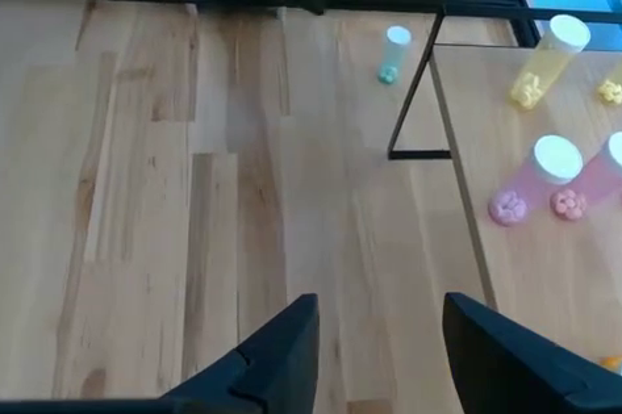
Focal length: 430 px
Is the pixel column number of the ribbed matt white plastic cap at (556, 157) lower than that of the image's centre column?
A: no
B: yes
A: no
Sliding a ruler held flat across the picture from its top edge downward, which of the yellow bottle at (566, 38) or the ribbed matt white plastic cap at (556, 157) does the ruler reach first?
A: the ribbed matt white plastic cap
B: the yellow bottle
B: the yellow bottle
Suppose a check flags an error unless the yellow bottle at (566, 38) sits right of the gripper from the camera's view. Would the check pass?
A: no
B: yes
B: yes
